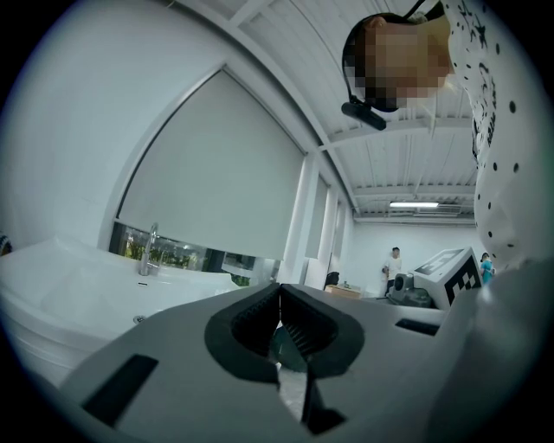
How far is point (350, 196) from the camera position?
3025 mm

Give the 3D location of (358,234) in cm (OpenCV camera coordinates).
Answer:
(259.3, 46.1, 382.4)

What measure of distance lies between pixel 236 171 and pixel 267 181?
368 millimetres

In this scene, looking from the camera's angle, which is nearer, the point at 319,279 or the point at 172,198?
the point at 172,198

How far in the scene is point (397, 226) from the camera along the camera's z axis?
326.2cm

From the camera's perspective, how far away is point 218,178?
36.35 inches

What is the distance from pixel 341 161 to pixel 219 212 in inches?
93.56

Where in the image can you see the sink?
(74, 285)

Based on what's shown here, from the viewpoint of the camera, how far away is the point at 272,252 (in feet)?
4.621

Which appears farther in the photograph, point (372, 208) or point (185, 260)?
point (372, 208)

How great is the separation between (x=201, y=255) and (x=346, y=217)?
329.0 centimetres

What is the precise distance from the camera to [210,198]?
2.920 ft

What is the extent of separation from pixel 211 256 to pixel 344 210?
123.91 inches

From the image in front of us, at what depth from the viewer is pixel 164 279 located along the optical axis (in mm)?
474

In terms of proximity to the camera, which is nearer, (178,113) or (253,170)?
(178,113)

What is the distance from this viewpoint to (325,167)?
6.838 feet

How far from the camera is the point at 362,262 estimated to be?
3.528 meters

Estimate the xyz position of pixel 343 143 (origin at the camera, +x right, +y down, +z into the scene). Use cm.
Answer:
(95.7, -113.1, 165.5)
